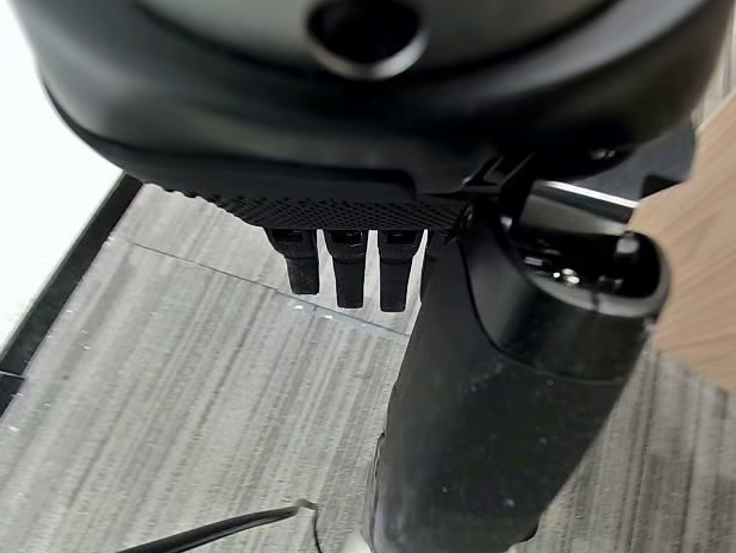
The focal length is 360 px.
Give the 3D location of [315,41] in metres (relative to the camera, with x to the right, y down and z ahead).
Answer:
(-0.006, -0.028, 0.044)

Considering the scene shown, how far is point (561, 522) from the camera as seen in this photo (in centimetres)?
42.1

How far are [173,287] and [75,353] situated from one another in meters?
0.16

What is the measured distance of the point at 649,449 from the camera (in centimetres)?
43.7

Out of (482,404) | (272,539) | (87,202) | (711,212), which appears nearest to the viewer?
(482,404)

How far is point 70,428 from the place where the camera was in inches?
19.29

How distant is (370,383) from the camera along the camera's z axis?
1.600 feet

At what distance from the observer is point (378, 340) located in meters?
0.51

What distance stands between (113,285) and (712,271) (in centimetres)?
77.6

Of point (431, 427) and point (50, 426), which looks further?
point (50, 426)

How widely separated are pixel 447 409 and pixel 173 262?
0.59 metres

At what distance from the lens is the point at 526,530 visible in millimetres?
73

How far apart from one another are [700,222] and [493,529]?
0.42m

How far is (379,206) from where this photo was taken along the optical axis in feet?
0.26

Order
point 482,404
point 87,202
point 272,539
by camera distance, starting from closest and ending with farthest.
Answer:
point 482,404
point 272,539
point 87,202

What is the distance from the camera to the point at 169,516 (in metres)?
0.45

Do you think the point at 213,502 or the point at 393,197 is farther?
the point at 213,502

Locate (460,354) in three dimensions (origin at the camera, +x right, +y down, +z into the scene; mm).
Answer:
(16, 13, 60)

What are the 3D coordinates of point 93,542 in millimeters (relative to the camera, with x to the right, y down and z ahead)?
(-339, 329, 443)

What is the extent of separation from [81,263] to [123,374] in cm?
19.3

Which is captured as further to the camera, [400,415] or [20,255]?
[20,255]

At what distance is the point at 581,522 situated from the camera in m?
0.42

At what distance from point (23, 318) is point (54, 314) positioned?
1.67 inches
